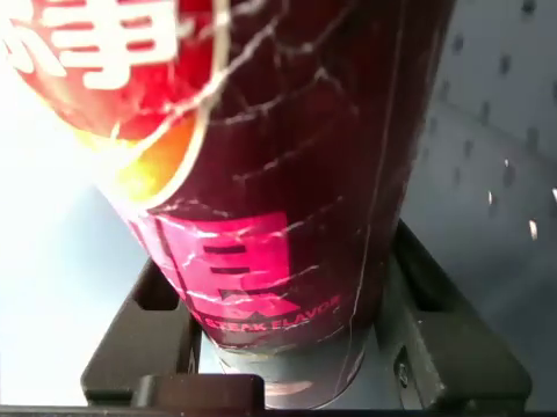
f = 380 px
Is point x=453, y=90 more remote from the camera than point x=11, y=280? -> no
Report the depth value at point x=493, y=178. -> That's 8.6in.
When you look at this picture and think about how far things are from the camera, which would you say is nearer, point x=498, y=146 or point x=540, y=79? -> Point x=540, y=79, I think.
